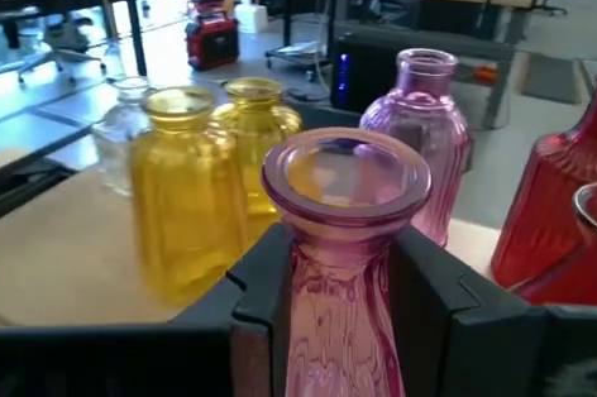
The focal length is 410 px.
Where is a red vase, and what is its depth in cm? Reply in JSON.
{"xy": [584, 156], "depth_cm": 19.4}
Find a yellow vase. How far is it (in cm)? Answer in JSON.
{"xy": [185, 170], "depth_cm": 19.3}
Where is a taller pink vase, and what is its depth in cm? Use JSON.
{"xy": [412, 114], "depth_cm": 20.9}
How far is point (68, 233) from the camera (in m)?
0.277
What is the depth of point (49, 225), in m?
0.283
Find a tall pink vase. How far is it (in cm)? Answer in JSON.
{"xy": [345, 177], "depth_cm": 10.3}
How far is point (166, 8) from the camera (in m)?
4.166
